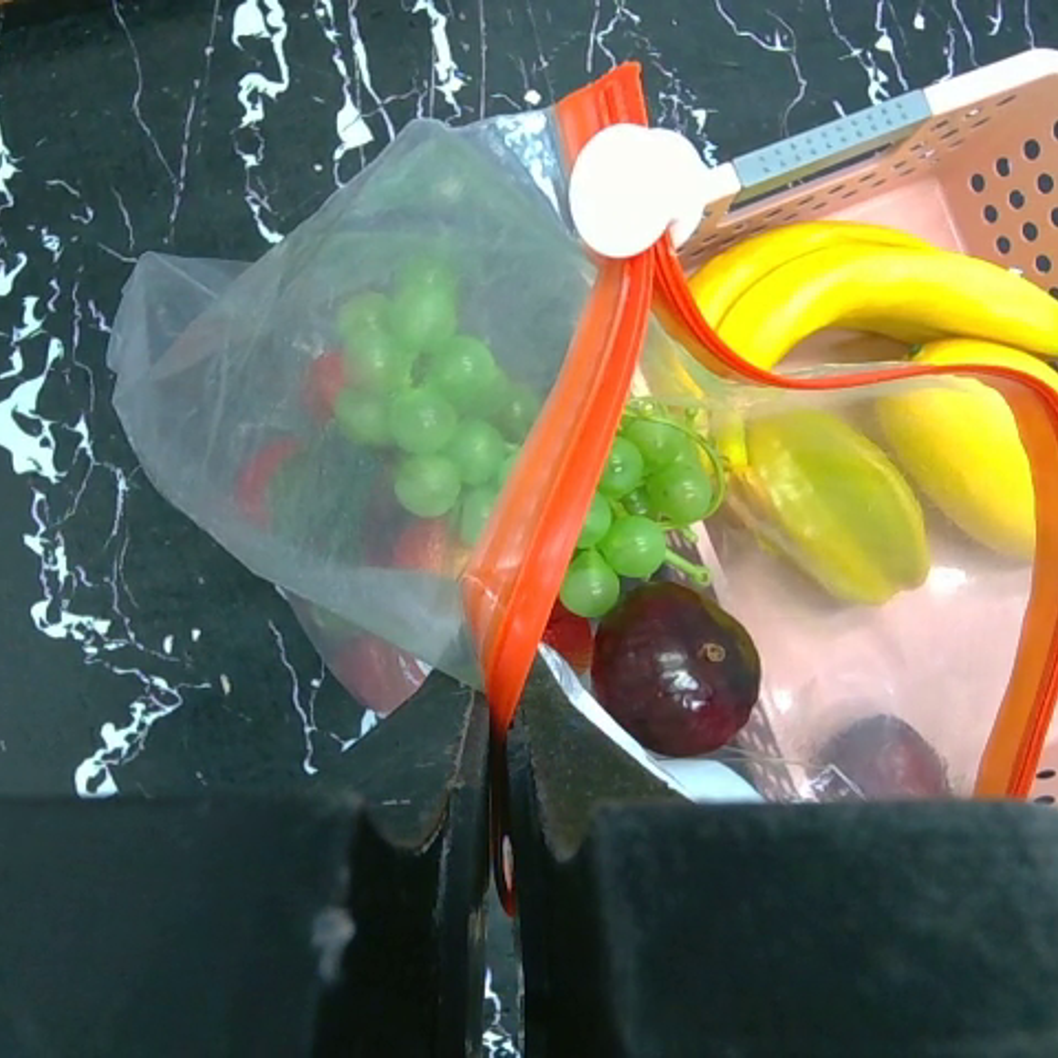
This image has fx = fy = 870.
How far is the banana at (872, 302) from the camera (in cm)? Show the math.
Physical span ≈ 12.8 cm
Opposite edges: (731, 308), (1051, 296)
Span in the image = √((1051 − 731)² + (308 − 296)²) = 320 px
Distance = focal length × physical span ÷ span in the image = 870 × 12.8 ÷ 320 = 34.8 cm
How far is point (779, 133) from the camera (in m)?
0.390
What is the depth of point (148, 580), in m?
0.356
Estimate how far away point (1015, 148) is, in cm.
34.6
